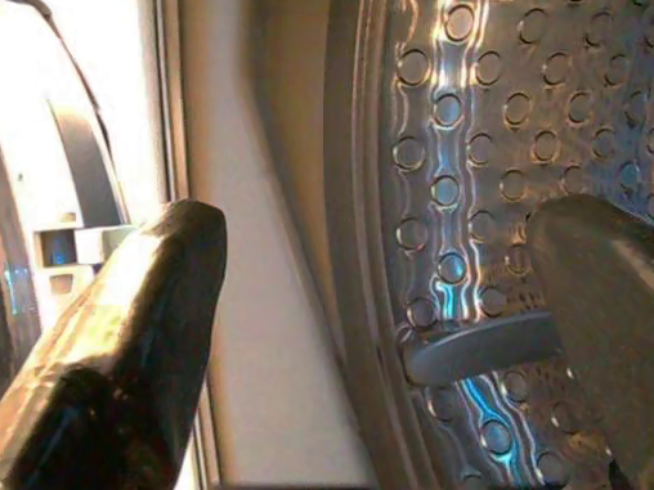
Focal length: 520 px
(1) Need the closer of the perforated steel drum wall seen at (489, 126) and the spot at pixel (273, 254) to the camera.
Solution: the spot at pixel (273, 254)
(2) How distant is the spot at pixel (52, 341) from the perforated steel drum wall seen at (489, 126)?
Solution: 38.6 centimetres
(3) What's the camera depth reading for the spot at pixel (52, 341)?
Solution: 6.4 centimetres
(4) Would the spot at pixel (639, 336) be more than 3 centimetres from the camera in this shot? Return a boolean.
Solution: true
